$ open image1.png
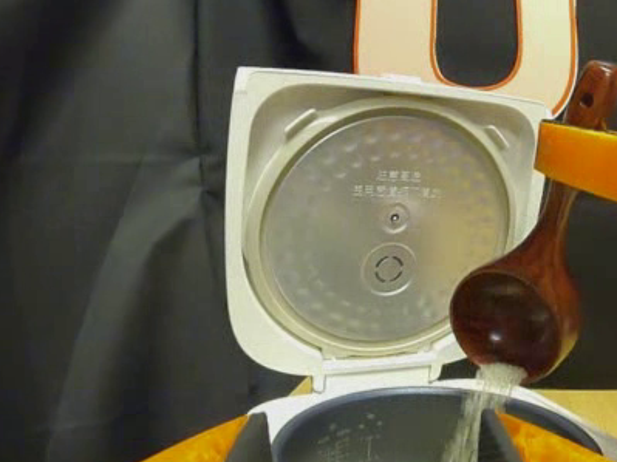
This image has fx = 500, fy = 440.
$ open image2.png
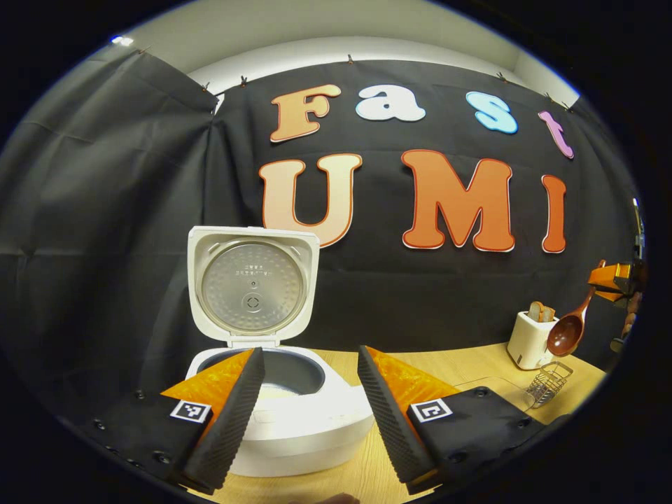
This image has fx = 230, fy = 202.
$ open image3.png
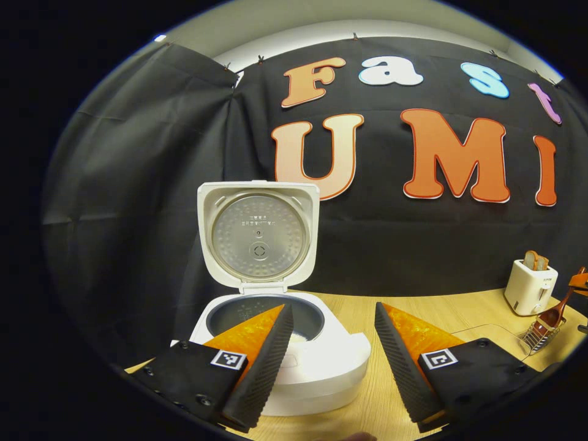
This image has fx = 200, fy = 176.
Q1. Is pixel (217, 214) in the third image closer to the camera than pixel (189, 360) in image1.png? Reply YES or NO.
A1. YES

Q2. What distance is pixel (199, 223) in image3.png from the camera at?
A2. 35.5 centimetres

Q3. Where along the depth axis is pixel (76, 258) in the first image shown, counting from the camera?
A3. 60.3 centimetres

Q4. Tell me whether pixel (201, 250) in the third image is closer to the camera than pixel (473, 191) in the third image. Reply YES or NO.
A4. NO

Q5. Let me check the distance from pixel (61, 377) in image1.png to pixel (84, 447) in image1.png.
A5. 11.8 centimetres

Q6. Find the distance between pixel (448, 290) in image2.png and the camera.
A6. 59.9 centimetres

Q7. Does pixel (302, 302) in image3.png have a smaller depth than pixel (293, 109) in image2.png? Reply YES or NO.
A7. YES

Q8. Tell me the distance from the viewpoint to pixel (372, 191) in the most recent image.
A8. 52.4 centimetres

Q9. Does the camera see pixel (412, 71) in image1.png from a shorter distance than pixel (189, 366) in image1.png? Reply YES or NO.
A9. YES

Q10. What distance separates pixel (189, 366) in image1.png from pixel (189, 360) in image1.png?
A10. 1.1 centimetres

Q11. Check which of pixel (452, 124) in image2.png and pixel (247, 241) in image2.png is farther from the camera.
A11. pixel (452, 124) in image2.png

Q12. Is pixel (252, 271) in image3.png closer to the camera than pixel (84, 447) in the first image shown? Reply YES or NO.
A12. YES

